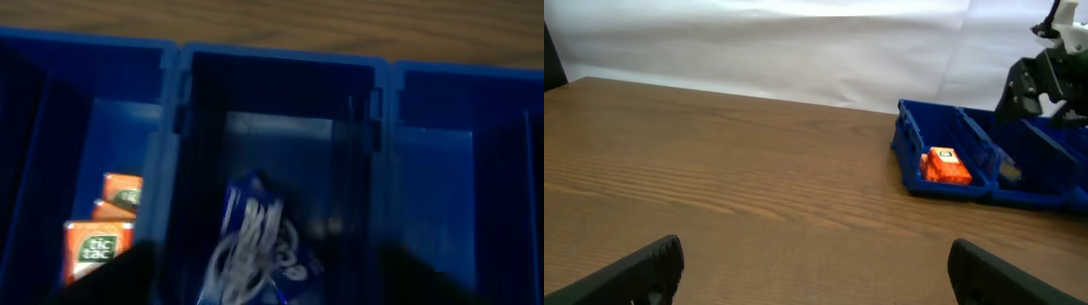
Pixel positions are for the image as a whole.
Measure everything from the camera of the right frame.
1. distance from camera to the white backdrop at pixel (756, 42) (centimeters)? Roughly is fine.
55 cm.
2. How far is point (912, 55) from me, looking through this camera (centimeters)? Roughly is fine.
53 cm.
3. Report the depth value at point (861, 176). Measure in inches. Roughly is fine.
16 in.
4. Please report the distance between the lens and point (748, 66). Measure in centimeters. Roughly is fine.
58 cm.
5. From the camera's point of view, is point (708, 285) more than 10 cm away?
Yes.
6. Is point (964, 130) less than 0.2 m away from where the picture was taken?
No.
